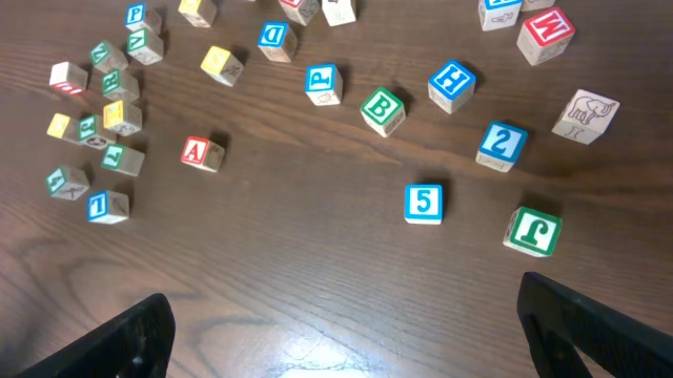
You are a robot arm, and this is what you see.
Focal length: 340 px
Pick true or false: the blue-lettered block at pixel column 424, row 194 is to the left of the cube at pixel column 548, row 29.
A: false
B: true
B
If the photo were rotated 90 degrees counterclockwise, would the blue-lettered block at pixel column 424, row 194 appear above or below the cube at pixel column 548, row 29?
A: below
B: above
A
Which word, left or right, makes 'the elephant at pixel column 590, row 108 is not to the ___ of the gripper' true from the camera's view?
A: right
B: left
B
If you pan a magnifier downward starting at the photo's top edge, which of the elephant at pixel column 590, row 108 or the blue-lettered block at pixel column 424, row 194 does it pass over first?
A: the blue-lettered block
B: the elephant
B
